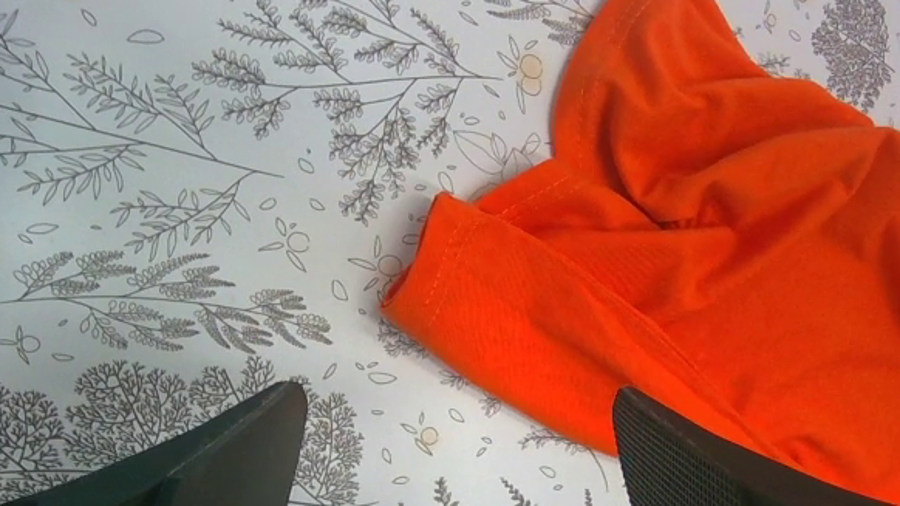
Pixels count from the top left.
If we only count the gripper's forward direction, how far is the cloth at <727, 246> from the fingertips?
12.5 centimeters

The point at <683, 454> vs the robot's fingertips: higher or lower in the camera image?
lower

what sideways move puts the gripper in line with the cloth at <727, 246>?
right: 12.4 centimeters

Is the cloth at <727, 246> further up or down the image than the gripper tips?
up

